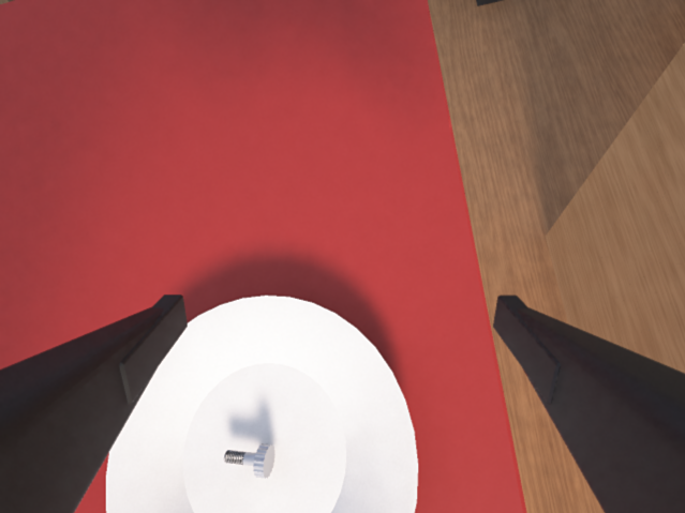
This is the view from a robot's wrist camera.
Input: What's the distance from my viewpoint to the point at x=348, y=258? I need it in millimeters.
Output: About 221 mm.
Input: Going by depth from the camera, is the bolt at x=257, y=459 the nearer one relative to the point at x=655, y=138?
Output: Yes.
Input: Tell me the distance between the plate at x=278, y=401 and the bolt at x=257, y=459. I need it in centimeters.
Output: About 2.9 cm.
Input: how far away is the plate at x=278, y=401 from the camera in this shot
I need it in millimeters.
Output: About 198 mm.
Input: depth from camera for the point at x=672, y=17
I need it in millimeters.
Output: About 1263 mm.
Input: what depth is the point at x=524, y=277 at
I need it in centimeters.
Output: About 108.2 cm.
